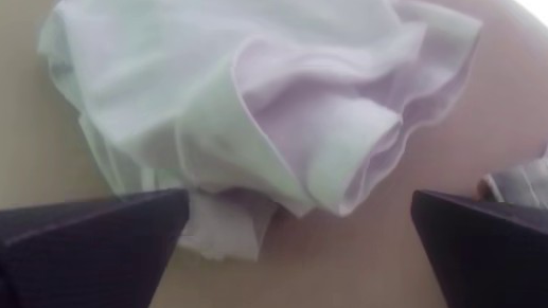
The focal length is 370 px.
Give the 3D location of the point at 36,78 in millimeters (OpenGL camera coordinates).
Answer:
(-219, 60, -277)

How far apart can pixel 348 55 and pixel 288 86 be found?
1.87 inches

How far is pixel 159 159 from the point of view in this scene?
0.628ft

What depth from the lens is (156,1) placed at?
9.04 inches

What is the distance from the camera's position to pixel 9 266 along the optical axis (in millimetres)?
41

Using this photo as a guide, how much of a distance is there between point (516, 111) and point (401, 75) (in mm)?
163

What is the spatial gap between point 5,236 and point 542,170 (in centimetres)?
28.6

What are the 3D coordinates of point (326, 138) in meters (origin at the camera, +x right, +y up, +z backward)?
(0.022, 0.007, -0.151)

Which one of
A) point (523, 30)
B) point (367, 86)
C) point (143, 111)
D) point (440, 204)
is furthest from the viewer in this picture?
point (523, 30)

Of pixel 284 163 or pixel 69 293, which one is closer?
pixel 69 293

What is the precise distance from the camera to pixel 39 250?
0.05 m

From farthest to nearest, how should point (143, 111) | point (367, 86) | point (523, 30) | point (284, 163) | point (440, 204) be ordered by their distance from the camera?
point (523, 30) → point (143, 111) → point (367, 86) → point (284, 163) → point (440, 204)

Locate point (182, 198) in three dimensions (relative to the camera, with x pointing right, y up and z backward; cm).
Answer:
(-2.8, -1.4, -10.8)

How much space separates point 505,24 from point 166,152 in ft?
1.10

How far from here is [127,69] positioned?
219 mm

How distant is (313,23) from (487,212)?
18.1cm

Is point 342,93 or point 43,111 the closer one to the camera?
point 342,93

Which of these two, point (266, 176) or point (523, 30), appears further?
point (523, 30)

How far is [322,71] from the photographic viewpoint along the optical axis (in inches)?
6.33

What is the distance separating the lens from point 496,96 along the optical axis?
0.906 feet

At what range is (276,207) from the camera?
0.25 metres

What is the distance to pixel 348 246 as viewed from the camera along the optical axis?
24.5cm

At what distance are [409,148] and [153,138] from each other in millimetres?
183
